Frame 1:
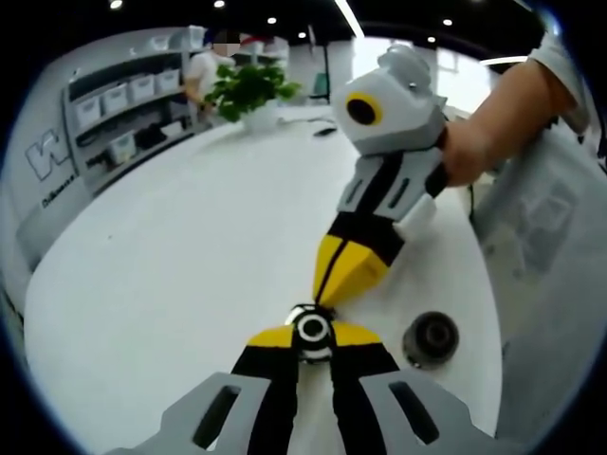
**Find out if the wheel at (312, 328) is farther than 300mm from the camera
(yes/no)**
no

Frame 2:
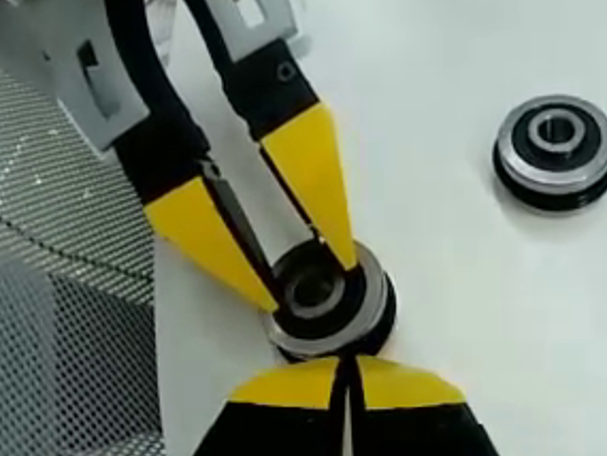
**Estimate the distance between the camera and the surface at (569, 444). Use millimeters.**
96

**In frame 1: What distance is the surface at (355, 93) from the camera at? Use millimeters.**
115

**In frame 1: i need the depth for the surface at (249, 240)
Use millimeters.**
221

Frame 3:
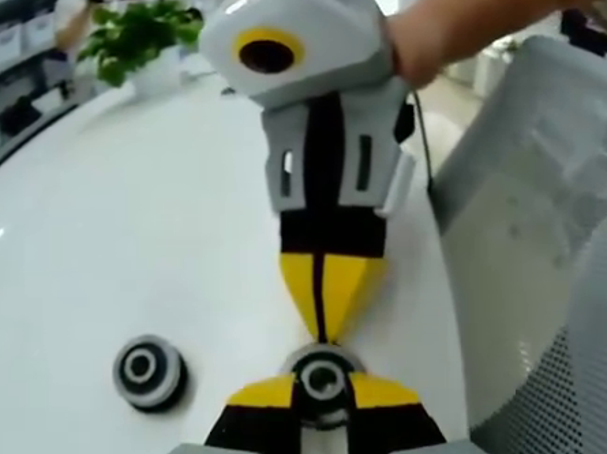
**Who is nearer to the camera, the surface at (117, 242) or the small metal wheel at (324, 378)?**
small metal wheel at (324, 378)

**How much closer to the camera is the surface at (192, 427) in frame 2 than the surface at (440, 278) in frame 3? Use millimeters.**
36

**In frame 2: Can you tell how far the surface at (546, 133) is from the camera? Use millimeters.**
133

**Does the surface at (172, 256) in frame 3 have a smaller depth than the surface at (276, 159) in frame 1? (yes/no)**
yes

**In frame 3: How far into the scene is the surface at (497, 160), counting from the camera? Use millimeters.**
194

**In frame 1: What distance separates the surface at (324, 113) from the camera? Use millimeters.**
995

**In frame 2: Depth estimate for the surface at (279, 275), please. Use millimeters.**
146

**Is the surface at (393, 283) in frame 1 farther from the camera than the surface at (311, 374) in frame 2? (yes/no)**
yes

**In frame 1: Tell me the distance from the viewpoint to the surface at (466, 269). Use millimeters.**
163

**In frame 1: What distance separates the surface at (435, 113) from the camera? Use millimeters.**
106

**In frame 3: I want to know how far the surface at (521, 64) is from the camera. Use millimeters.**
160

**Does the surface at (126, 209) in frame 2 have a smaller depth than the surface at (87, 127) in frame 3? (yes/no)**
yes

